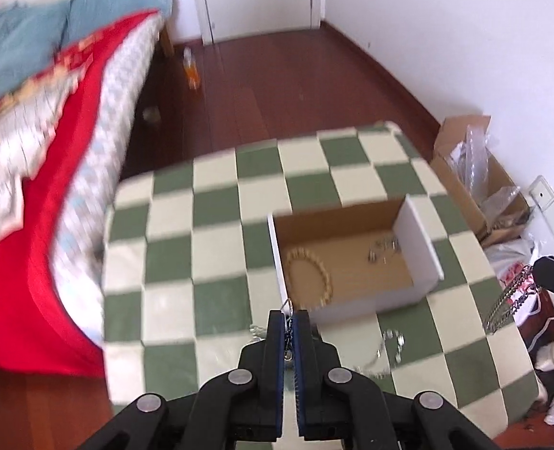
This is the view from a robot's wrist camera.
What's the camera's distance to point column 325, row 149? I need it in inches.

19.5 in

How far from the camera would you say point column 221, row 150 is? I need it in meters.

1.161 m

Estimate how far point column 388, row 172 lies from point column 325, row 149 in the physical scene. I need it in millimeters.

116 mm

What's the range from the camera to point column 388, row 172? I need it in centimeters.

46.1 cm

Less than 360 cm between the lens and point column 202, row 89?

yes

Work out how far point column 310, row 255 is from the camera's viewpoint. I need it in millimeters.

381 mm

